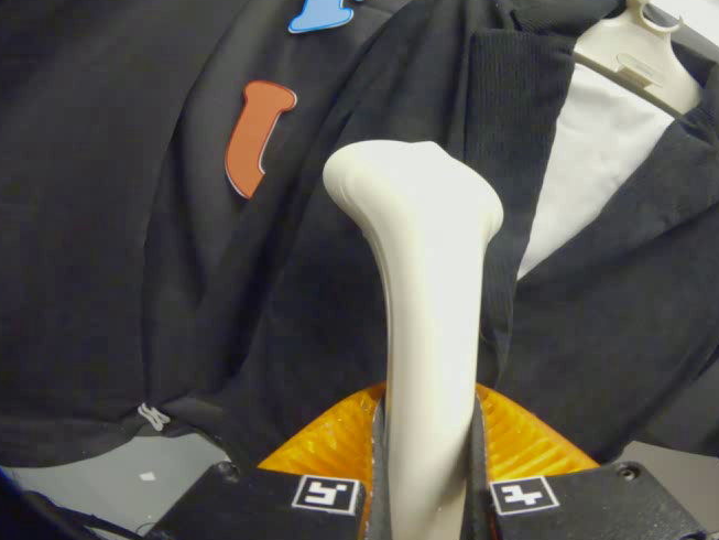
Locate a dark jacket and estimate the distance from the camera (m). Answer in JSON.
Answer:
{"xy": [634, 283], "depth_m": 0.185}

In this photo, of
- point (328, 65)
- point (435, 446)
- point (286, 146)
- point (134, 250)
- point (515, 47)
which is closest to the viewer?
point (435, 446)

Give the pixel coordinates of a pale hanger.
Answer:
(634, 52)

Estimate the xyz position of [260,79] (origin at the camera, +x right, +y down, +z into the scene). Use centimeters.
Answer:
(-27.0, -51.2, 72.3)

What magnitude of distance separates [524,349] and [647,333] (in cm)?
9.8

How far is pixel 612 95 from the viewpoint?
0.581ft

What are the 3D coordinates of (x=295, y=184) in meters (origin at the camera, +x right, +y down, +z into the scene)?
(-0.048, -0.069, 0.249)

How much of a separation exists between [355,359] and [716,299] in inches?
11.41

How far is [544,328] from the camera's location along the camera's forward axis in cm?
20.6

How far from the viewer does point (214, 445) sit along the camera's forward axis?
114.1 cm

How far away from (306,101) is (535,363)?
0.749 m

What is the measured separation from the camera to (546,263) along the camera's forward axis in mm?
196

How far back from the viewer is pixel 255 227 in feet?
0.863

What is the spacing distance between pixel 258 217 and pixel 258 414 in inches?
7.25

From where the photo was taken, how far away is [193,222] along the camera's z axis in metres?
0.838

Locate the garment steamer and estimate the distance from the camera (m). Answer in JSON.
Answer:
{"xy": [425, 283], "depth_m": 0.116}

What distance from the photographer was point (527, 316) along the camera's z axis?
206mm

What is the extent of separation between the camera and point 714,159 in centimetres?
14.7

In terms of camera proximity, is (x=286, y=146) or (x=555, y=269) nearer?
(x=555, y=269)

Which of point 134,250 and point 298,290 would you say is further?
point 134,250
